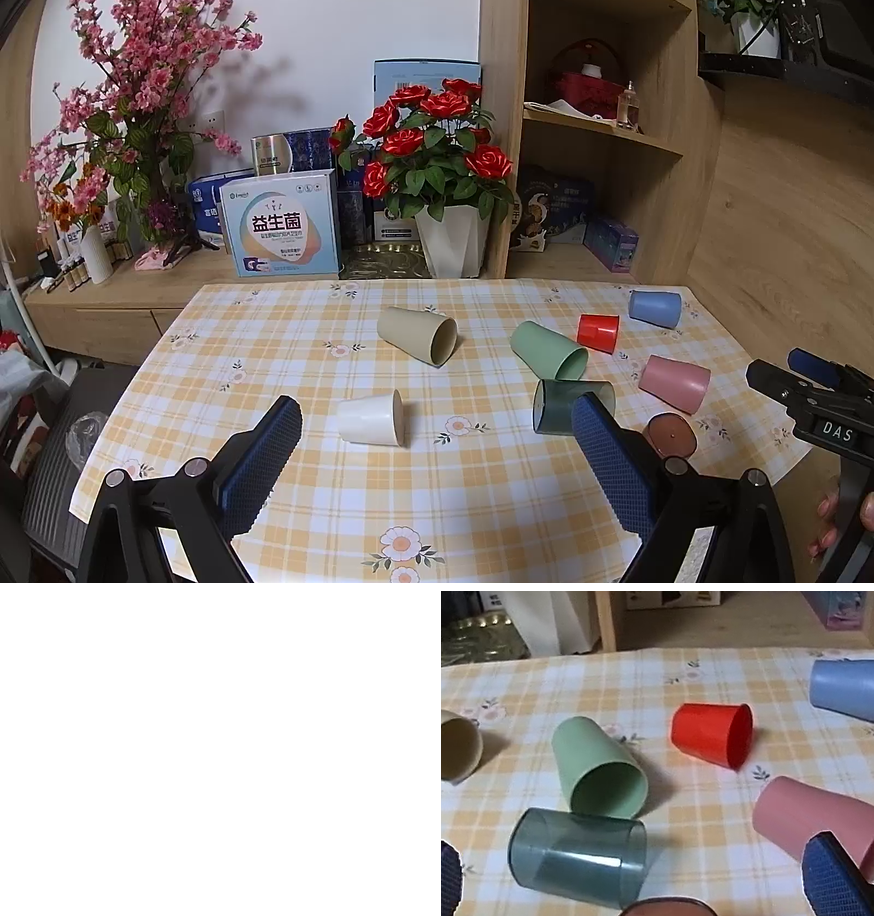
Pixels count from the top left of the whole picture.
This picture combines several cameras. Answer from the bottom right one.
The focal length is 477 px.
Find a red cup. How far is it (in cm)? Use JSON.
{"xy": [713, 735], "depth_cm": 44.0}
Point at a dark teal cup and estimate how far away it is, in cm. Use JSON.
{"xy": [578, 858], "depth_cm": 32.5}
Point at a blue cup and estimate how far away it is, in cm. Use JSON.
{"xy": [857, 690], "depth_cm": 48.0}
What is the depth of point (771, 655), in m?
0.637
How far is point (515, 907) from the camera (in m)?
0.358
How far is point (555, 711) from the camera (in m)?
0.575
